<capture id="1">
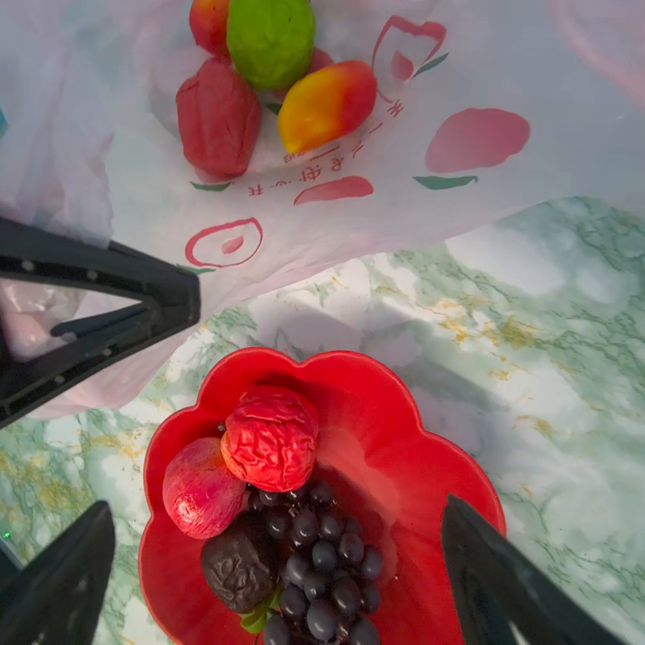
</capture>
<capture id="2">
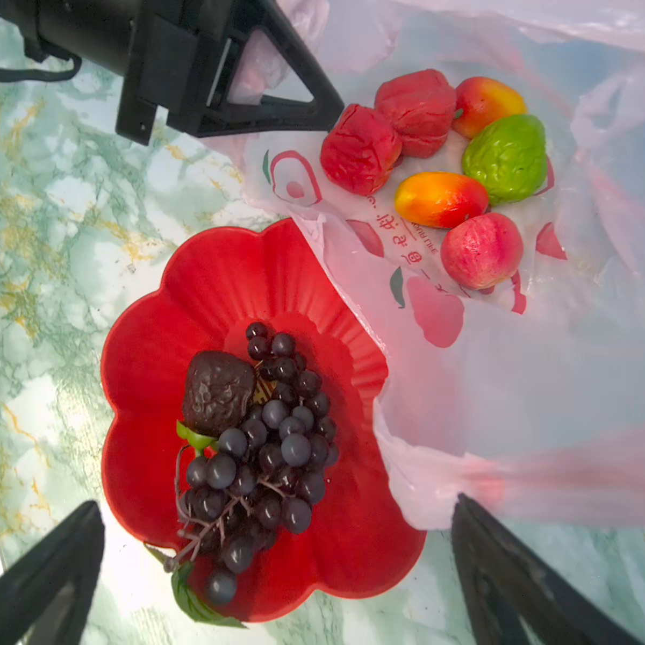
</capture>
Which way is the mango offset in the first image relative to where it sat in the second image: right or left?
left

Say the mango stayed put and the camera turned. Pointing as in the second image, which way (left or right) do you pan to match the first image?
right

